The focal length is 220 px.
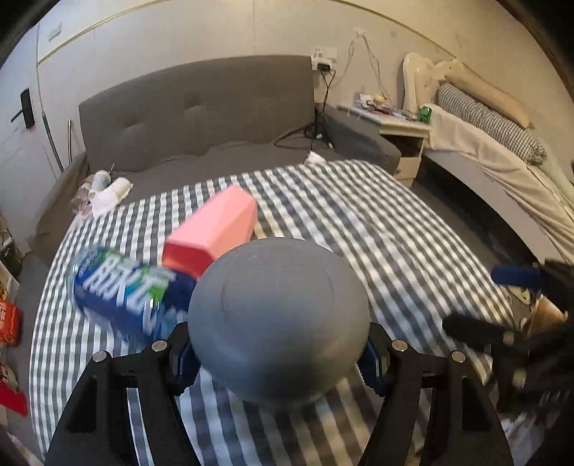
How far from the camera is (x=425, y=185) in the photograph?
1.34 m

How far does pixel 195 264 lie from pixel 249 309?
0.334 feet

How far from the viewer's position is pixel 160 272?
0.407 feet

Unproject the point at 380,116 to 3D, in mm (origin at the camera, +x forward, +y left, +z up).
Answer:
(894, -513, 654)

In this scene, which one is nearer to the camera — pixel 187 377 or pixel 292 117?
pixel 187 377

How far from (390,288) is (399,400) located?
16.1cm

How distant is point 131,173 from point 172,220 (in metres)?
0.83

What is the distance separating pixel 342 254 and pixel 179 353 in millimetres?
177

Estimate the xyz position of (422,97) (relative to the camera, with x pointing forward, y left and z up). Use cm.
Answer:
(101.9, -98.7, 102.0)

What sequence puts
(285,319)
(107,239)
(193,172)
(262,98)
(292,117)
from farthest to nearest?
(292,117) > (262,98) > (193,172) > (107,239) > (285,319)

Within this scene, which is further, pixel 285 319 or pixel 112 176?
pixel 112 176

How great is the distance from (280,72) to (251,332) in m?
1.11

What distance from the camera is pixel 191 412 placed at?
0.375ft

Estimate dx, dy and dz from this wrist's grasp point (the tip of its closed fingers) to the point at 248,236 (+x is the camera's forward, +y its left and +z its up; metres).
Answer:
(0.070, 0.028, 0.043)

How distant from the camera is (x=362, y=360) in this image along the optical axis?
7.9 centimetres

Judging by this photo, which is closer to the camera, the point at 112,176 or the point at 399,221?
the point at 399,221

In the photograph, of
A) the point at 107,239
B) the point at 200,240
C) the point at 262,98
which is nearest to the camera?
the point at 200,240

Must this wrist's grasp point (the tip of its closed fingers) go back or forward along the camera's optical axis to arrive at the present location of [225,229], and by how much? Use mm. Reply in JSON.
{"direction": "forward", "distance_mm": 37}

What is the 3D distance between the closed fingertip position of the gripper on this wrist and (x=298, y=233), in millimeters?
124

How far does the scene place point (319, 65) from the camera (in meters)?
0.86

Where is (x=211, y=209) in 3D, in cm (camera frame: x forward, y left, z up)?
(18.2, 5.8, 3.1)

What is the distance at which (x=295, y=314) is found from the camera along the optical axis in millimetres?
69

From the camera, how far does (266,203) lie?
27.9cm

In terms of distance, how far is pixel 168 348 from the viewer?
0.07 meters

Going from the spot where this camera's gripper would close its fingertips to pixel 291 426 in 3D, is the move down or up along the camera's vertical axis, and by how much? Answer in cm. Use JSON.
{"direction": "down", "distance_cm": 8.7}

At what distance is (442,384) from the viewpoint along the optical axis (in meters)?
0.05

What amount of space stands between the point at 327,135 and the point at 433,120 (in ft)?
2.52
